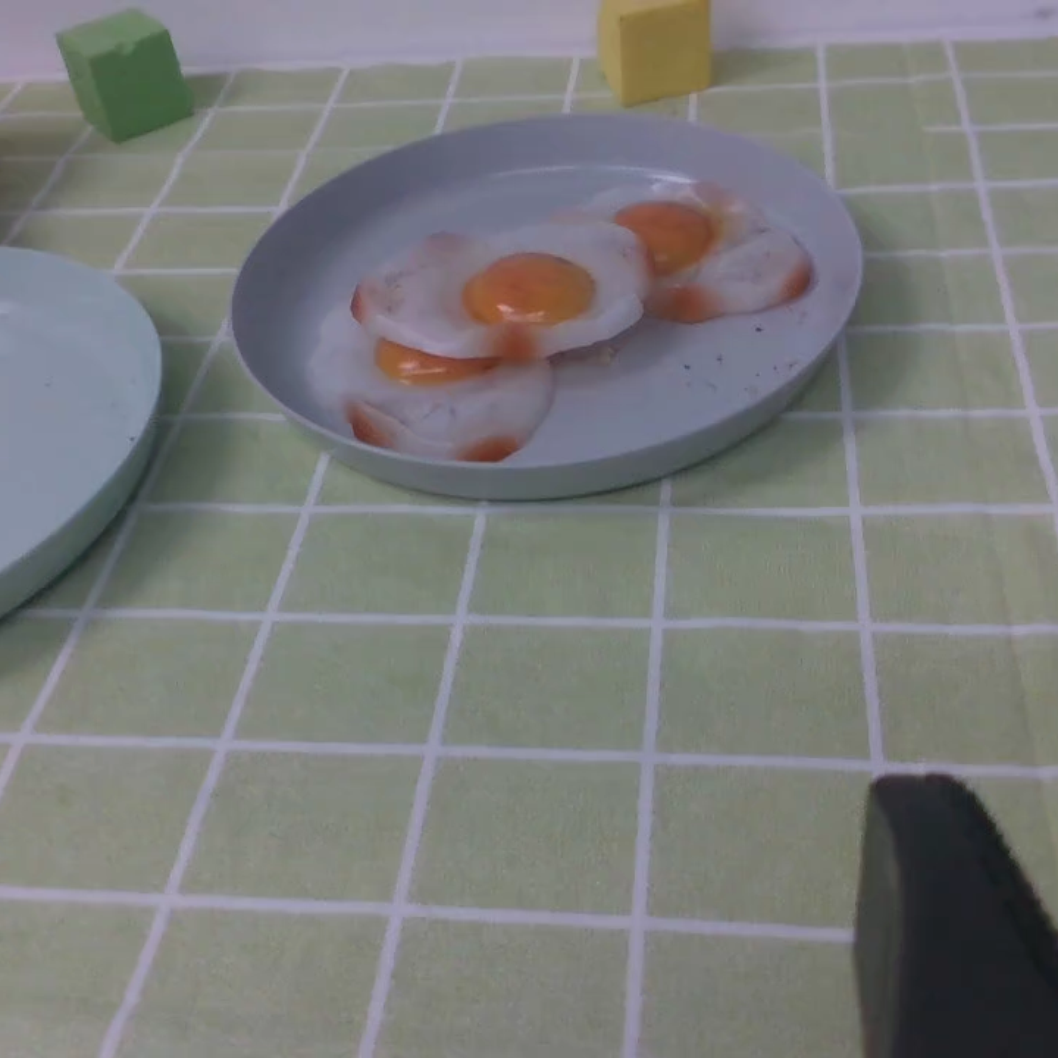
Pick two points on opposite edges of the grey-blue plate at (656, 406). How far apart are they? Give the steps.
Actual size: about 18.3 cm
Edges: (241, 359), (861, 255)
Size in pixels = sqrt((861 - 241)^2 + (359 - 255)^2) = 629 px
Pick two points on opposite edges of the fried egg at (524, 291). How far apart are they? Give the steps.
Actual size: about 8.7 cm
Edges: (351, 311), (651, 278)
Size in pixels = sqrt((651 - 351)^2 + (311 - 278)^2) = 302 px
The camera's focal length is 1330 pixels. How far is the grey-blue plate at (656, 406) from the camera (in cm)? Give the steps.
Depth = focal length * actual size / size in pixels = 1330 * 18.3 / 629 = 38.7 cm
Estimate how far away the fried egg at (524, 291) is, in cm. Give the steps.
Depth = focal length * actual size / size in pixels = 1330 * 8.7 / 302 = 38.3 cm
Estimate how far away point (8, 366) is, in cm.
41.6
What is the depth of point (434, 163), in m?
0.459
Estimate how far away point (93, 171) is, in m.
0.511
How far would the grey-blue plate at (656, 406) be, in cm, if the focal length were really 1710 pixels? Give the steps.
Depth = focal length * actual size / size in pixels = 1710 * 18.3 / 629 = 49.8 cm
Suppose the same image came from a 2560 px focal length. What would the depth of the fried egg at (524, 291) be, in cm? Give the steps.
Depth = focal length * actual size / size in pixels = 2560 * 8.7 / 302 = 73.7 cm
